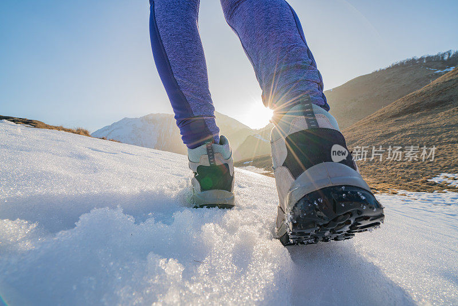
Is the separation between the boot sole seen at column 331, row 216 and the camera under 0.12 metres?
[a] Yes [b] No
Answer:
b
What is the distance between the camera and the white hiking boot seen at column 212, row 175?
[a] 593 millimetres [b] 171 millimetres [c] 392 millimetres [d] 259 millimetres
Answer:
c
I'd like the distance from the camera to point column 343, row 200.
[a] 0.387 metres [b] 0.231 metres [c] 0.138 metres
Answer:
b
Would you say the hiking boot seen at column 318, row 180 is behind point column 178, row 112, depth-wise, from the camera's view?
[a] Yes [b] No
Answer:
b
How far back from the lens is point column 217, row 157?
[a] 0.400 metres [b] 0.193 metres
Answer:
a
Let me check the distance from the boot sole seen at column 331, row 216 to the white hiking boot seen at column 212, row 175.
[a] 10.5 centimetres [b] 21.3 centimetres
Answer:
b
